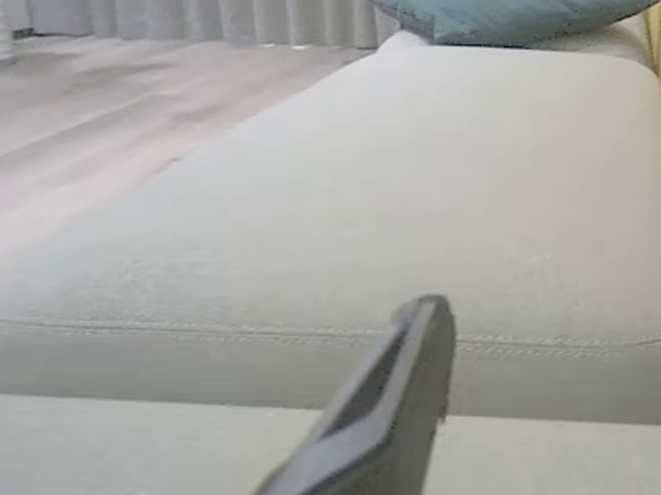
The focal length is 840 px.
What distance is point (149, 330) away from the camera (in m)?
0.63

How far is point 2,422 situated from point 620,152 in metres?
0.65

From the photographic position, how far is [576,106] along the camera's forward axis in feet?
3.51

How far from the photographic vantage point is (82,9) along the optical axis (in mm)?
4223

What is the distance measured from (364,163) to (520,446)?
495mm

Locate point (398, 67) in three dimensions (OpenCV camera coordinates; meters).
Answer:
(0.106, -0.284, 1.360)

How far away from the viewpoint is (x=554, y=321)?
0.56 m

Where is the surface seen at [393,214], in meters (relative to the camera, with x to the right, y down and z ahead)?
(0.051, -0.028, 0.707)

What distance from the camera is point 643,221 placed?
700mm

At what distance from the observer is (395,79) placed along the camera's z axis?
1.27 metres

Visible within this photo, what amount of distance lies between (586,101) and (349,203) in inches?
19.90

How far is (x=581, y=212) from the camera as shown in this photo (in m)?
0.70

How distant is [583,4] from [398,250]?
1162 millimetres

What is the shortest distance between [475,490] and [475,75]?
0.99m

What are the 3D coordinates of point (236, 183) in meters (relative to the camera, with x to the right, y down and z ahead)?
(-0.077, -0.057, 0.807)

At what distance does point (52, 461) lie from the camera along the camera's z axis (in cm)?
41.3

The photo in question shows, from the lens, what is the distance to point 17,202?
2.02 m
